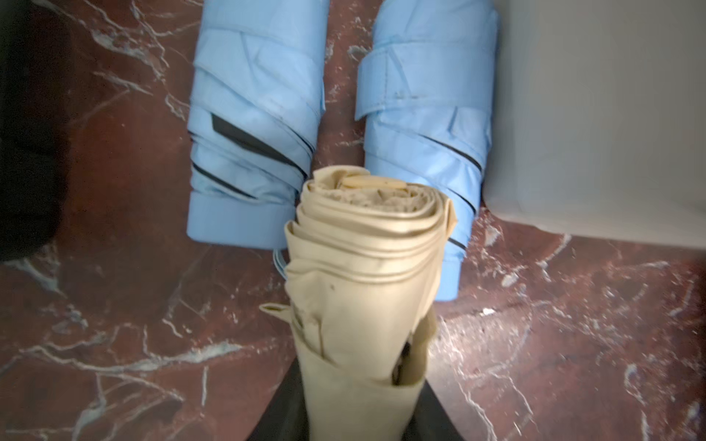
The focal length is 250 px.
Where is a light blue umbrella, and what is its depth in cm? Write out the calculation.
Position in the image: (427, 69)
Endpoints: (364, 143), (487, 151)
Size in pixels = √((487 - 364)² + (151 - 143)²) = 123 px
True size ≈ 6.7 cm
Depth = focal length · true size / size in pixels = 250 · 6.7 / 123 = 13.6 cm
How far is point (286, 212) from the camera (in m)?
0.134
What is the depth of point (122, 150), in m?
0.147
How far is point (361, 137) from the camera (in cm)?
16.3
